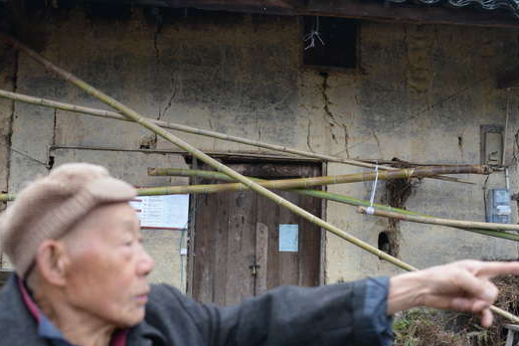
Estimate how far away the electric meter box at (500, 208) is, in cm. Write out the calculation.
Edge pixels: (498, 188), (498, 223)
Real size ≈ 34.5 cm
Apparent size = 223 − 188 = 35 px
Focal length ≈ 580 px
Distance = focal length × real size ÷ apparent size = 580 × 34.5 ÷ 35 = 571.7 cm
